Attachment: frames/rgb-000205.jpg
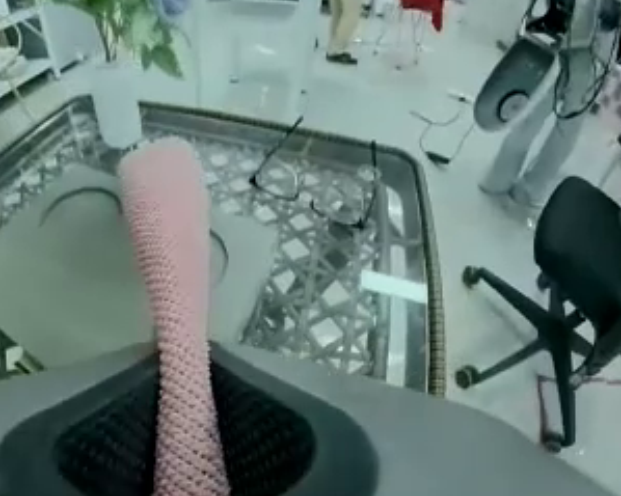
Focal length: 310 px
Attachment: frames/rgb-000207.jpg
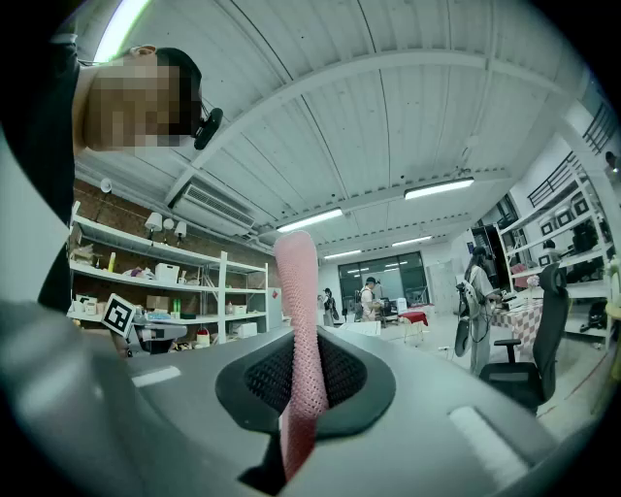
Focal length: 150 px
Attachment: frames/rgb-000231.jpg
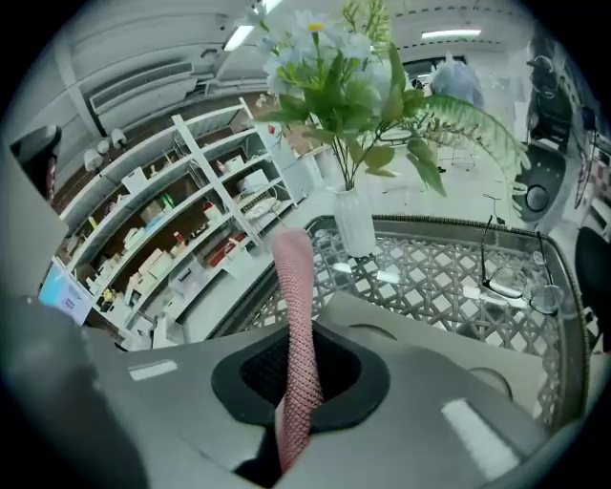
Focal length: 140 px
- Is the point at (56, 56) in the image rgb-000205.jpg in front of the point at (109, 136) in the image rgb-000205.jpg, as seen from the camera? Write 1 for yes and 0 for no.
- 0
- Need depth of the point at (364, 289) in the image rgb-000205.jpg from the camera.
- 0.34 meters.
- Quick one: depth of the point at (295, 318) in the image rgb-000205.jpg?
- 0.30 meters.
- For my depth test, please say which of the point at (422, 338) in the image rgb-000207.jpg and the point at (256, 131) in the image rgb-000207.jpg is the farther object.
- The point at (422, 338) in the image rgb-000207.jpg.
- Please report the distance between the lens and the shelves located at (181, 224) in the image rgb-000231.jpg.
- 1.72 meters.
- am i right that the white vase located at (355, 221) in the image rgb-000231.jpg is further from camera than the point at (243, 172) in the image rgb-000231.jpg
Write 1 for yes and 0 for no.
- 0
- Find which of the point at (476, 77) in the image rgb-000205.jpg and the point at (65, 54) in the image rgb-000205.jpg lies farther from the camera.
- The point at (476, 77) in the image rgb-000205.jpg.
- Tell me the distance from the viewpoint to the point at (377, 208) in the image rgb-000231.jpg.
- 1.51 meters.
